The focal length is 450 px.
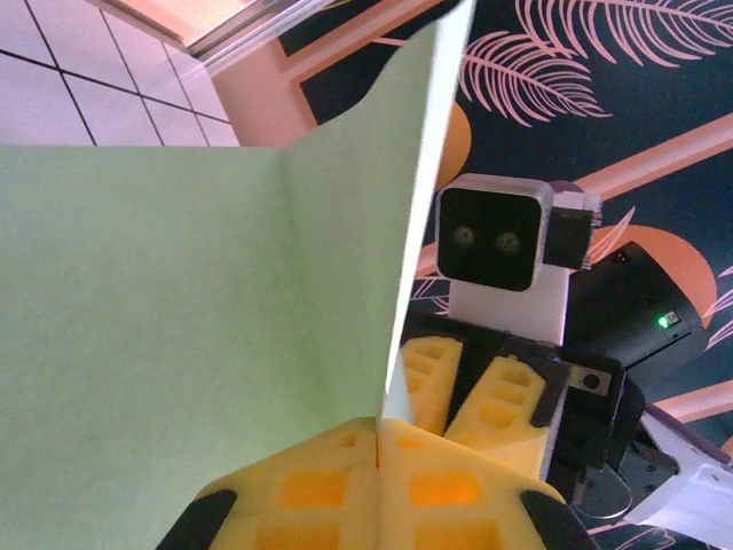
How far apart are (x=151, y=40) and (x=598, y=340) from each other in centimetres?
59.2

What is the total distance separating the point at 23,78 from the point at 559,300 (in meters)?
0.41

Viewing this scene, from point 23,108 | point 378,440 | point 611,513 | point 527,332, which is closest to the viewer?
point 378,440

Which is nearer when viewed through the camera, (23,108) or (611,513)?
(611,513)

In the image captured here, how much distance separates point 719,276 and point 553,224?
2.033 feet

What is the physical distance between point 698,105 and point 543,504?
72.8 centimetres

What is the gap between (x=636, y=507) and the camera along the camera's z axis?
0.910ft

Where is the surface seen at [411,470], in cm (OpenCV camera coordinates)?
(0.7, 3.0, 7.1)

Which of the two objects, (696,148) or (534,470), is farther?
(696,148)

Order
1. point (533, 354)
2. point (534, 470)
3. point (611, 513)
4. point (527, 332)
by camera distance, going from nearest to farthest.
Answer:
point (534, 470) → point (533, 354) → point (527, 332) → point (611, 513)

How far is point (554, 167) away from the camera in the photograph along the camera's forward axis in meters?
0.65

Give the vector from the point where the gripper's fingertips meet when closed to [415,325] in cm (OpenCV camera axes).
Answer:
(2.1, -1.3, 10.4)

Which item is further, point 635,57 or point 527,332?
point 635,57

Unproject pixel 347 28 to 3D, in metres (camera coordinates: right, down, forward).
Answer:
(-0.025, -0.374, 0.674)

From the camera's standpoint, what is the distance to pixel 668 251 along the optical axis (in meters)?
0.64

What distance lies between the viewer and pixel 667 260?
0.64 m

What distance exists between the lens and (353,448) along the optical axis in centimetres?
7.7

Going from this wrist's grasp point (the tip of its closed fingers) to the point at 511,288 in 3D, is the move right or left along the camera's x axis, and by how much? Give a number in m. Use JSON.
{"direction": "right", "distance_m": 0.059}

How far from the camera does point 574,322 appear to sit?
24.3 centimetres

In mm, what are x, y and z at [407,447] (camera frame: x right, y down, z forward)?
(7, 29, 77)

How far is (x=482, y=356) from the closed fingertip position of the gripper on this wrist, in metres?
0.10

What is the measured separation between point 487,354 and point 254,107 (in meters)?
0.65

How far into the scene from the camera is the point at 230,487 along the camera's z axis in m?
0.07

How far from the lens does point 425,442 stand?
7.9 centimetres

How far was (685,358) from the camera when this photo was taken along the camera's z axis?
24.9cm

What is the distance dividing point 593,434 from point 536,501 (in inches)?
5.39

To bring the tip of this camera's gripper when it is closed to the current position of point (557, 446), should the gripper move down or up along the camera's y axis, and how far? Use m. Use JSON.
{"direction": "down", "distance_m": 0.034}
